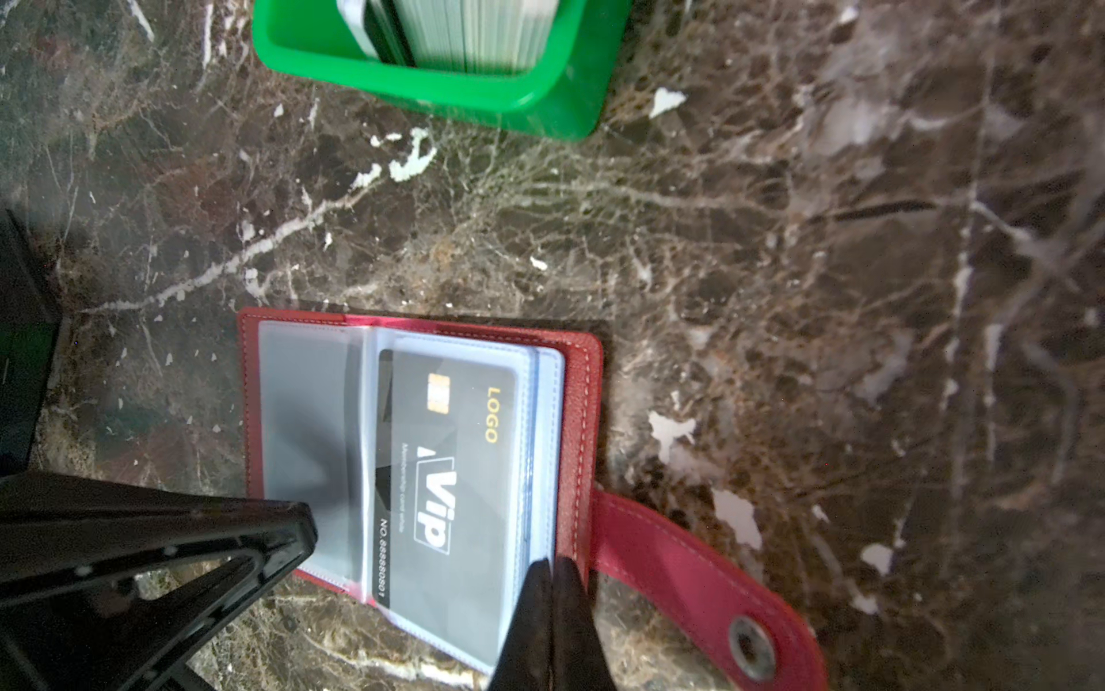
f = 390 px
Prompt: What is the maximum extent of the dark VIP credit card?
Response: About 8.5 cm.

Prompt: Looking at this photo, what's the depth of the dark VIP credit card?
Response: About 11.8 cm.

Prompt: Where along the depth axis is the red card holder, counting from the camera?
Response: About 10.1 cm.

